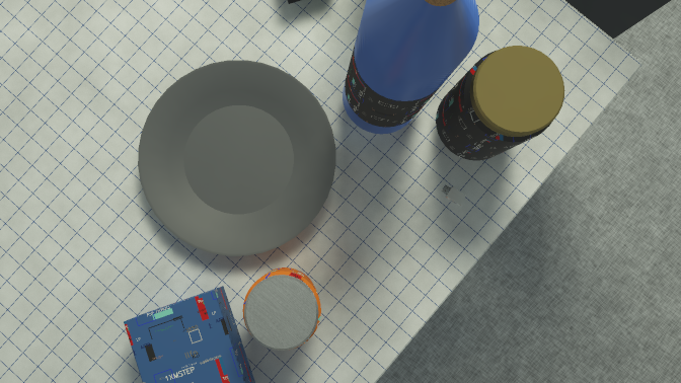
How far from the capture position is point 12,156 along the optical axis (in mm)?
665

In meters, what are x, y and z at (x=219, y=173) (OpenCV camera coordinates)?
(-0.135, -0.020, 0.675)

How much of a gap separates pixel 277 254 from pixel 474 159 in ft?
0.795

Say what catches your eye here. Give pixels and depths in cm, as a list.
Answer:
- bottle [409,42]: 43.8 cm
- plate [236,158]: 67.8 cm
- plug [453,195]: 68.6 cm
- jar [282,309]: 53.9 cm

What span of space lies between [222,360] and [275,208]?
0.173 meters

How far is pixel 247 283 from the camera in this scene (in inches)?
26.37

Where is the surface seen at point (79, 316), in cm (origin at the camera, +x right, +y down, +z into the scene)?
(-28.7, 13.8, 65.4)

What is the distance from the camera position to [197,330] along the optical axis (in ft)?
1.944

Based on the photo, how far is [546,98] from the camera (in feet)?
1.835

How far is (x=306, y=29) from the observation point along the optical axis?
0.700m

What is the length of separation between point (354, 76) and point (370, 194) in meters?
0.164

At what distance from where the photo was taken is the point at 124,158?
0.673 meters

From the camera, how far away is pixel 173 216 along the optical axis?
0.653 m

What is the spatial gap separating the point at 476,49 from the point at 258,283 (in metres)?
0.374

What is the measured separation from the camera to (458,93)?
597 millimetres
